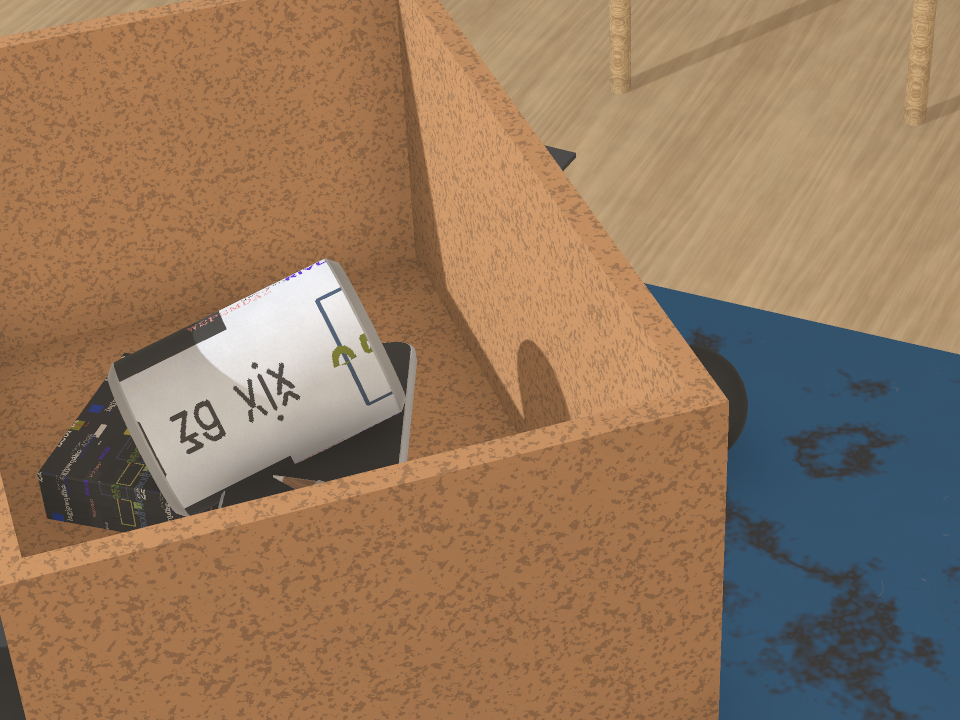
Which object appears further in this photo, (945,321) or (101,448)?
(945,321)

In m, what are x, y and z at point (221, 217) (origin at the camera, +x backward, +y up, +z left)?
(-1.074, 0.072, 0.131)

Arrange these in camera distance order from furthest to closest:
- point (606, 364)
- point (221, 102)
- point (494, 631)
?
point (221, 102) → point (606, 364) → point (494, 631)

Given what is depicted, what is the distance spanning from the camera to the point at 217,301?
1102mm

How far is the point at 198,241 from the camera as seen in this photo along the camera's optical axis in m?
1.08

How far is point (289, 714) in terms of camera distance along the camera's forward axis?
764 millimetres

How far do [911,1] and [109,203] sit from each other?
2.07 m

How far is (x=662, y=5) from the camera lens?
2.94 meters

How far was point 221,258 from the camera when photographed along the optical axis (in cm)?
108.8

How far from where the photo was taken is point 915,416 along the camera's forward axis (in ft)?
3.32

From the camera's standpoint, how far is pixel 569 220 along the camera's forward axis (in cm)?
84.5

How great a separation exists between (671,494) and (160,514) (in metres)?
0.28

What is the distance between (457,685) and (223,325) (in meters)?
0.20

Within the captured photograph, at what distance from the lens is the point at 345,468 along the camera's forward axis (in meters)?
0.90

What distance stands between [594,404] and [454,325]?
0.22 meters

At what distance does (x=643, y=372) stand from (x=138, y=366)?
22.4cm

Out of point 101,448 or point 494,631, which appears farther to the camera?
point 101,448

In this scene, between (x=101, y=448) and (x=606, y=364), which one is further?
(x=101, y=448)

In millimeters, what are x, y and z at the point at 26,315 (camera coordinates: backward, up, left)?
(-1069, 22, 229)

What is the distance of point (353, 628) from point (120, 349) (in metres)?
0.36

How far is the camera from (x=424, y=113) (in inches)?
40.75

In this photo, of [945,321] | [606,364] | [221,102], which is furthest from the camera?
[945,321]

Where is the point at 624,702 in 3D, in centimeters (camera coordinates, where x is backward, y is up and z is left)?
(-82.0, -13.3, -5.6)
